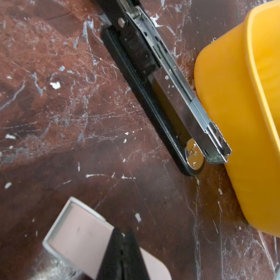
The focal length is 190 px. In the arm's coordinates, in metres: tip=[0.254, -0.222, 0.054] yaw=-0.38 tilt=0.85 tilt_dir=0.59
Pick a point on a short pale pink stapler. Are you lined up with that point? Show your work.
Short pale pink stapler: pixel (80, 231)
Going straight down, the gripper lands at: (108, 232)
Gap right in the image: about -0.012 m
Gap up in the image: about 0.001 m
Image right, in the arm's axes = (cos(yaw), sin(yaw)) = (cos(-0.38), sin(-0.38)) = (0.929, -0.371)
Image up, in the arm's axes = (-sin(yaw), cos(yaw)) = (0.371, 0.929)
Move = gap right * image right + gap up * image up = -0.012 * (0.929, -0.371) + 0.001 * (0.371, 0.929) = (-0.011, 0.005) m
Target = tip + move = (0.254, -0.222) + (-0.011, 0.005) = (0.243, -0.217) m
Length of the move = sqrt((-0.011)^2 + 0.005^2) = 0.012 m
Lined up (within 0.02 m)? 0.012 < 0.02, so yes
